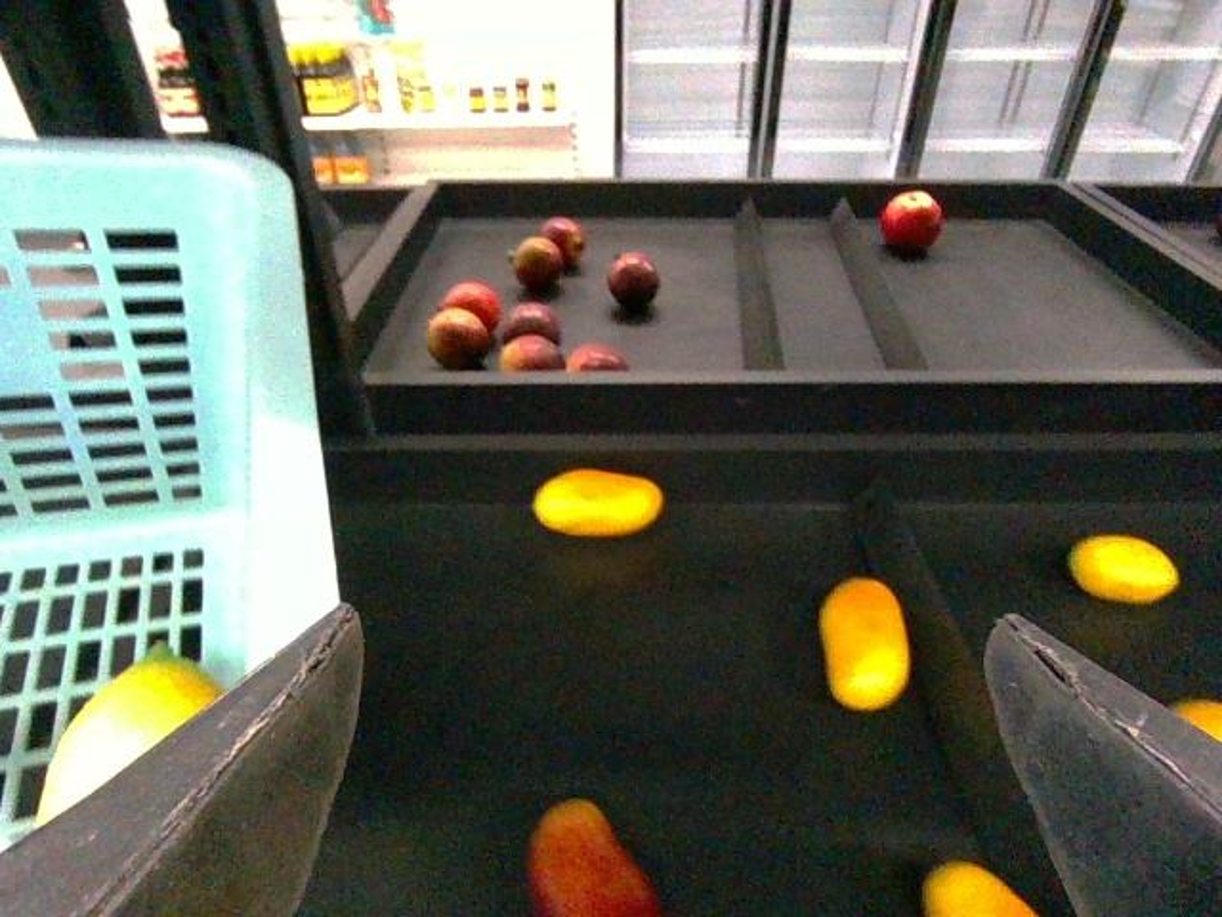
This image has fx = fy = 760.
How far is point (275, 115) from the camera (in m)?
0.639
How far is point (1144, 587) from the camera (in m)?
0.644
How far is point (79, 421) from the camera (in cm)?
33.1
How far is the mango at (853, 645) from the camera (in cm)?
58.6
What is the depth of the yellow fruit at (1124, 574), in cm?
67.8
